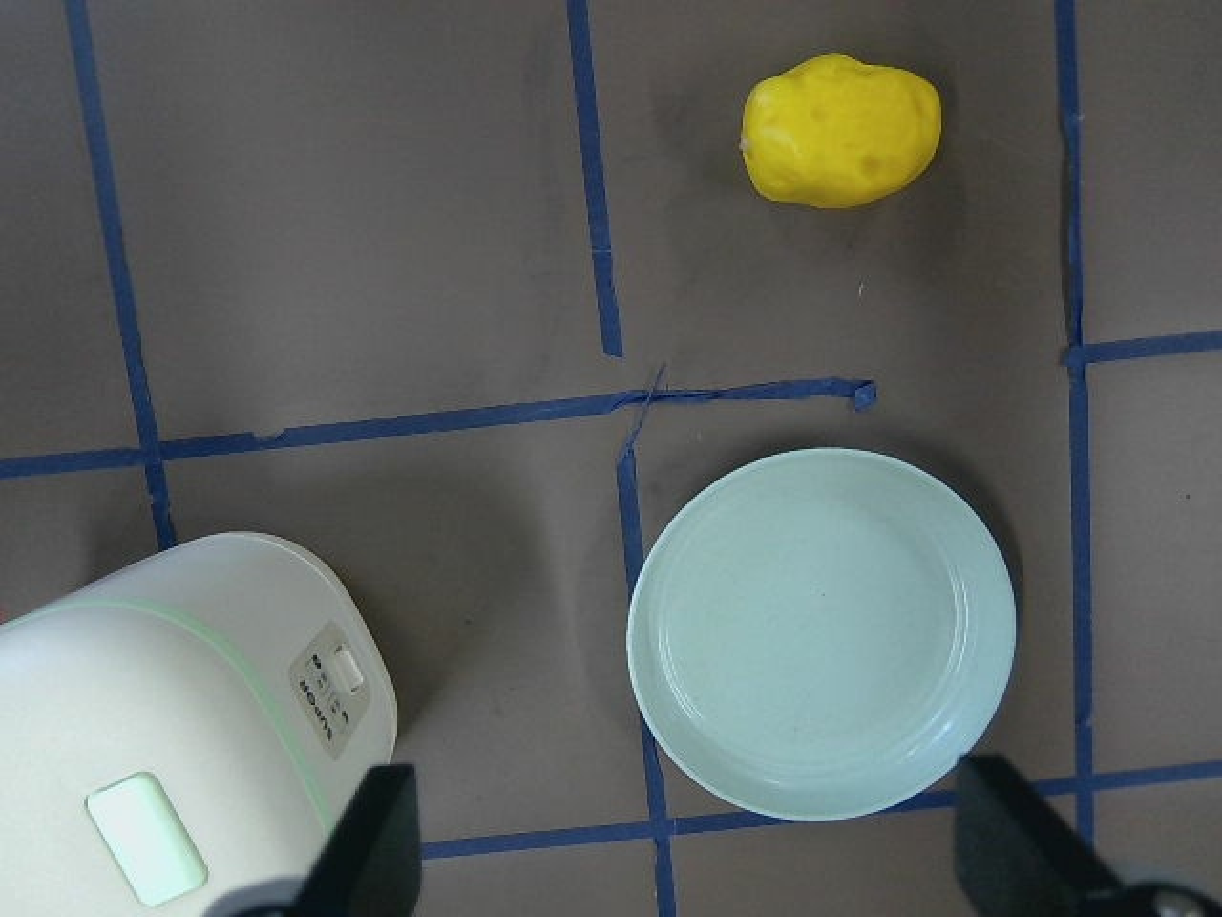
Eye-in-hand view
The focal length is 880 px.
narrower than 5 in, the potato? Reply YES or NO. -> YES
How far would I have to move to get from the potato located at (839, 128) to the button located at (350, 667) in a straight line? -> Somewhere around 12.8 in.
